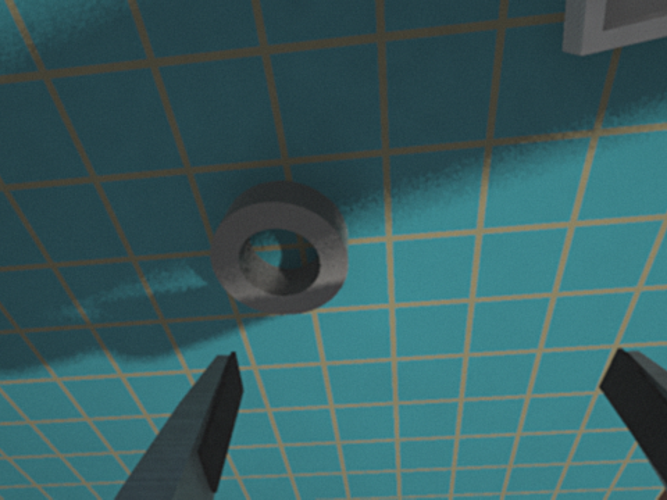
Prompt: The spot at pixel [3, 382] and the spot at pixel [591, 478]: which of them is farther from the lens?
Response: spot at pixel [591, 478]

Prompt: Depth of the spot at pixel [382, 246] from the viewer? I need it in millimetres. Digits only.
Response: 168

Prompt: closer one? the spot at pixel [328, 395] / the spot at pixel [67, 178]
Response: spot at pixel [67, 178]

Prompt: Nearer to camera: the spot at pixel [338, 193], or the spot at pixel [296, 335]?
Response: spot at pixel [338, 193]

